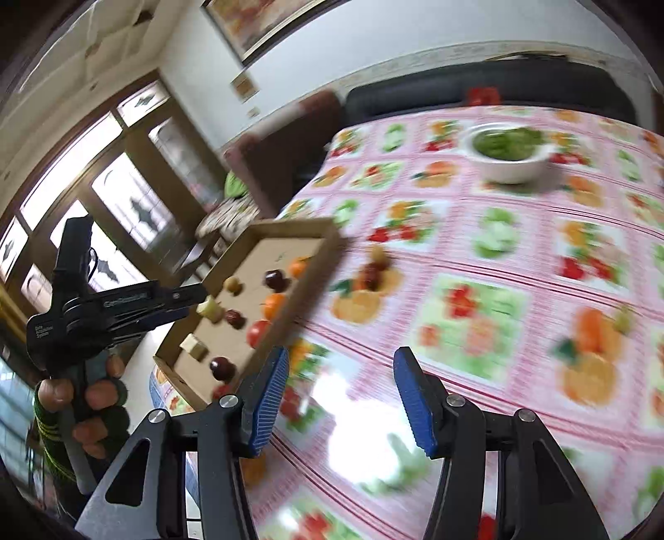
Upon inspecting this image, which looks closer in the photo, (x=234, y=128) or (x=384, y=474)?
(x=384, y=474)

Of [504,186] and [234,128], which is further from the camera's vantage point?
[234,128]

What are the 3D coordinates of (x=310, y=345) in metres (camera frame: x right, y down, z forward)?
(-0.030, 0.064, 0.269)

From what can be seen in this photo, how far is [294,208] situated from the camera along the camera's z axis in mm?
512

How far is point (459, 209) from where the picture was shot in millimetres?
300

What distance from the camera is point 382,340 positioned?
236 mm

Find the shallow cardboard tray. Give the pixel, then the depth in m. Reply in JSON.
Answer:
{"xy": [319, 266], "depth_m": 0.327}

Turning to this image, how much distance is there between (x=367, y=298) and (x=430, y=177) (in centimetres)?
24.8

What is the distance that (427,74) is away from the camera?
3.435ft

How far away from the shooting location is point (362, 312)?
268mm

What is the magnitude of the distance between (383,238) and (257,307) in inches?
7.66

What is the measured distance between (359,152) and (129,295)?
1.753ft

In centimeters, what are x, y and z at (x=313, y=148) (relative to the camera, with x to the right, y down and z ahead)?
(-16.6, -91.0, 151.6)

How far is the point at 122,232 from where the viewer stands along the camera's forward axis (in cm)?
206.4

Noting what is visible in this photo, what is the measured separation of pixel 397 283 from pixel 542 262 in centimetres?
16.3

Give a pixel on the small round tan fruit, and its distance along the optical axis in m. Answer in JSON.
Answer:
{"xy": [376, 252], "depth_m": 0.289}

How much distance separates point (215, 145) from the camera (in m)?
2.809

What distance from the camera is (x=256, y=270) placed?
0.405 meters

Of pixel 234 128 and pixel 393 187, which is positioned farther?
pixel 234 128
